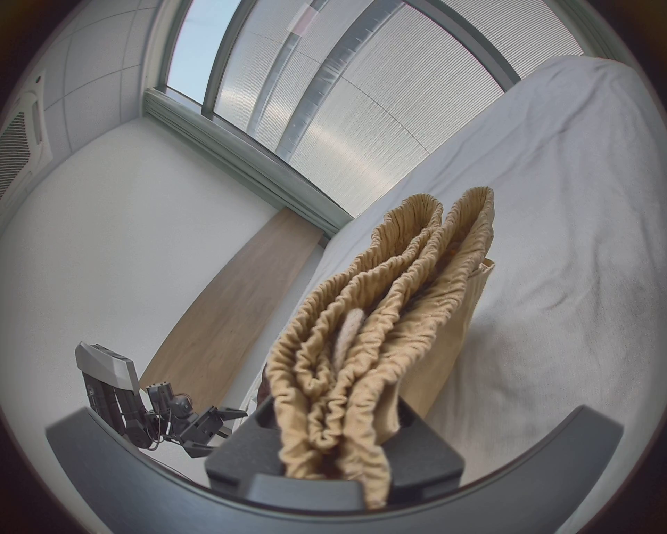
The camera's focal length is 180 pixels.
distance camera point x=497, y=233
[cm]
23.2

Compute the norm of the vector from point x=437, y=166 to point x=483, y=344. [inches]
28.1

